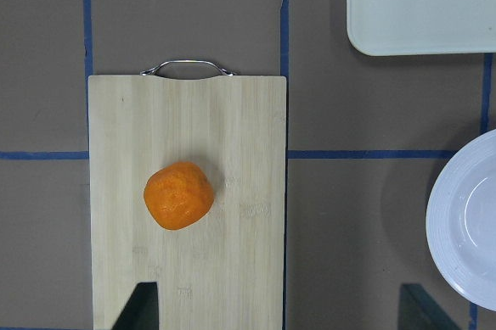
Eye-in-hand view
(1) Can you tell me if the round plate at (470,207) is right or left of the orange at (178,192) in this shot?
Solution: right
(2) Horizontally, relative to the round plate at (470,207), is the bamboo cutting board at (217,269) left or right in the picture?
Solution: left
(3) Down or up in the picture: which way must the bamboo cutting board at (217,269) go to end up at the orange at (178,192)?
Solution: up
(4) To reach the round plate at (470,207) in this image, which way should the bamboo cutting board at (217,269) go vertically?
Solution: up
